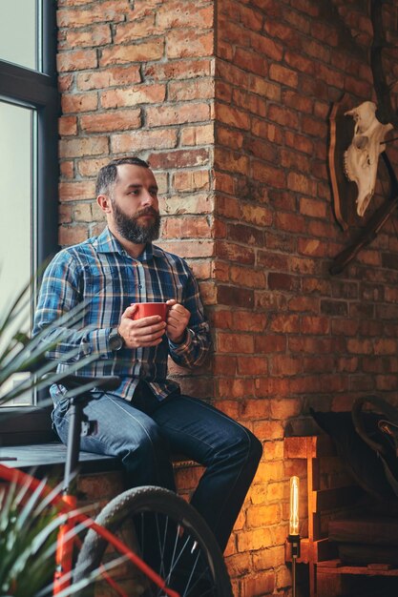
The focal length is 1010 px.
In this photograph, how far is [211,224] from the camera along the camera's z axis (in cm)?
337

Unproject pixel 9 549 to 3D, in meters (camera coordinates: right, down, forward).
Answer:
(-0.22, 0.29, 1.16)

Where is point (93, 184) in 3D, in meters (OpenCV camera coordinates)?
(-0.38, -0.40, 3.60)

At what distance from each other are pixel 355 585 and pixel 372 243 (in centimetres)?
145

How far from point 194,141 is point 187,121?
75 millimetres

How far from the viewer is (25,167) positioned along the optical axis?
140 inches

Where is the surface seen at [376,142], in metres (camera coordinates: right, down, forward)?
(0.74, -0.65, 4.26)

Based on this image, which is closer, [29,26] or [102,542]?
[102,542]

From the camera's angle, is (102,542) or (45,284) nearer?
(102,542)

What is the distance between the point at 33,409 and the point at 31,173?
0.85 meters

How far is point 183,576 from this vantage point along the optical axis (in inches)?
109

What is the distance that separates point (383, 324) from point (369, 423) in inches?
31.5

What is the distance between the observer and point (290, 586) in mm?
3725

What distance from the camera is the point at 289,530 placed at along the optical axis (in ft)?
12.0

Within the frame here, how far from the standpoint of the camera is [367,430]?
146 inches

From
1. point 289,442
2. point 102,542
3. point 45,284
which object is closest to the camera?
point 102,542

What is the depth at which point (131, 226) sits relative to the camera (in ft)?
10.5

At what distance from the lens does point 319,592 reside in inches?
142

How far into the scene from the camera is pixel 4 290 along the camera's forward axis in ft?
11.1

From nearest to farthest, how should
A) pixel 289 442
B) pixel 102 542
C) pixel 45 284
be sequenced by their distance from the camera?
pixel 102 542, pixel 45 284, pixel 289 442

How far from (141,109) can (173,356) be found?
878mm

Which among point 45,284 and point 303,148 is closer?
point 45,284

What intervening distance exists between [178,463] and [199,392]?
0.90 ft
